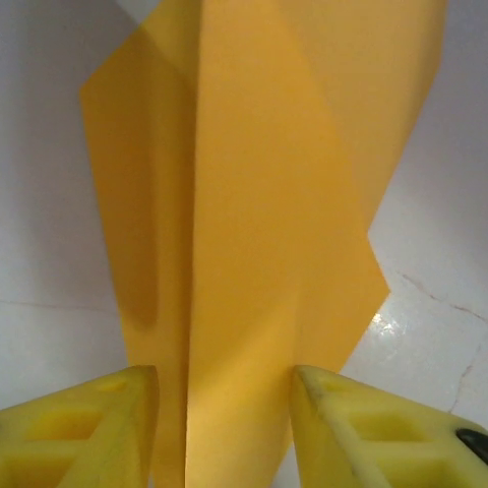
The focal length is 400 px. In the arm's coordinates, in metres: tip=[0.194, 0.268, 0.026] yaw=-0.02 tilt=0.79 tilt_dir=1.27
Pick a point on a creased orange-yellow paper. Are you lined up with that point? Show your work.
Creased orange-yellow paper: pixel (247, 127)
Where the gripper would land if lowered vertically: (222, 386)
Offset right in the picture ≈ 0.006 m
Offset up in the picture ≈ 0.069 m
Picture right, in the arm's axes = (cos(yaw), sin(yaw)) = (cos(-0.02), sin(-0.02)) = (1.000, -0.020)
Picture up, in the arm's axes = (-sin(yaw), cos(yaw)) = (0.020, 1.000)
Move = offset right · picture right + offset up · picture up = 0.006 · (1.000, -0.020) + 0.069 · (0.020, 1.000) = (0.007, 0.069) m
Target = tip + move = (0.194, 0.268) + (0.007, 0.069) = (0.201, 0.337) m
Length of the move = √(0.007² + 0.069²) = 0.069 m
Lined up (within 0.02 m)? 0.069 ≥ 0.02, so no
